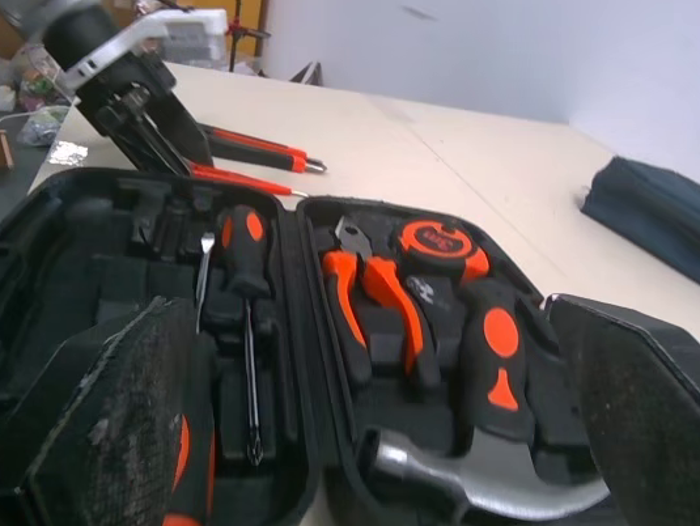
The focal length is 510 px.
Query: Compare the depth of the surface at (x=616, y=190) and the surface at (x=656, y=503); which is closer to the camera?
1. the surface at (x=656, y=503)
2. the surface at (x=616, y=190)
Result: 1.
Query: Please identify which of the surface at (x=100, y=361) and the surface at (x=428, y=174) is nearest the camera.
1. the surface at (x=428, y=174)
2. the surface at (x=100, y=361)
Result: 2.
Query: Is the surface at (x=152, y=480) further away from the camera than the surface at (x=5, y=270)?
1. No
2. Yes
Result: 1.
